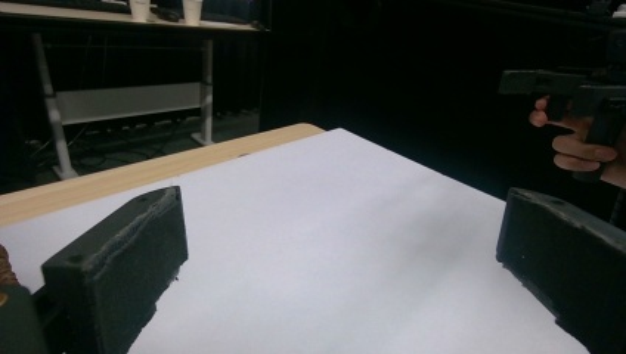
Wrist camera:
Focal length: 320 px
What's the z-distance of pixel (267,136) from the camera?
69.8cm
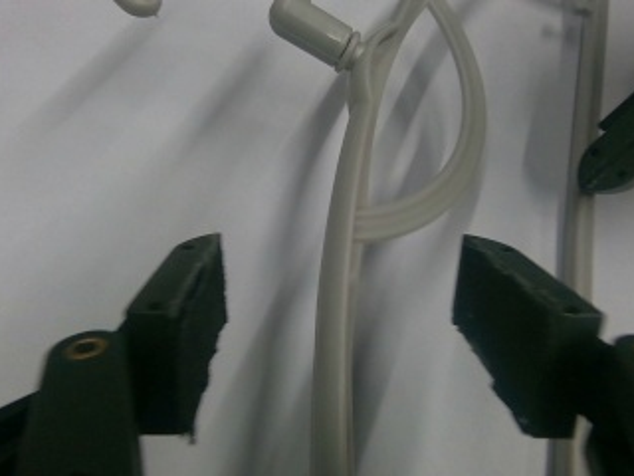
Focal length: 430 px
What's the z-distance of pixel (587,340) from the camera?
7.0cm
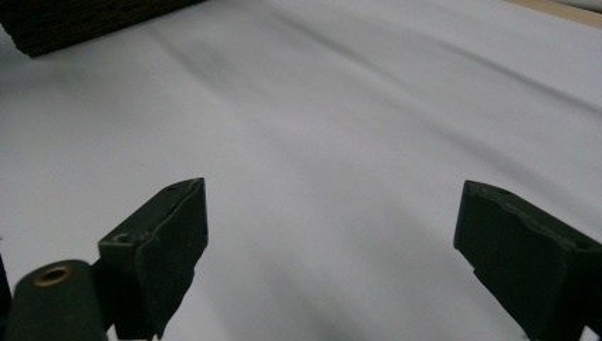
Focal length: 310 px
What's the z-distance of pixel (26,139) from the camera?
24.0cm
